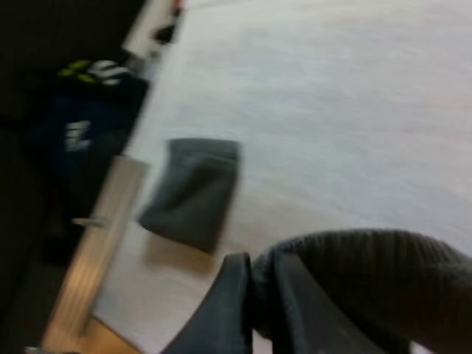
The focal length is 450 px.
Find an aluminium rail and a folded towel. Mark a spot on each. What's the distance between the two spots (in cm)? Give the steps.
Aluminium rail: at (96, 243), depth ≈ 78.1 cm
Folded towel: at (194, 191), depth ≈ 65.1 cm
Offset in the image plane ≈ 20.4 cm
Depth offset = 78.1 - 65.1 = 13.0 cm
Total distance = sqrt(offset in the image plane^2 + depth offset^2) = sqrt(20.4^2 + 13.0^2) = 24.2 cm
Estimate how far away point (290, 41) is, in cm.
66.1
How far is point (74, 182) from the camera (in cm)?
104.3
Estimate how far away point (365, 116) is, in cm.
54.0
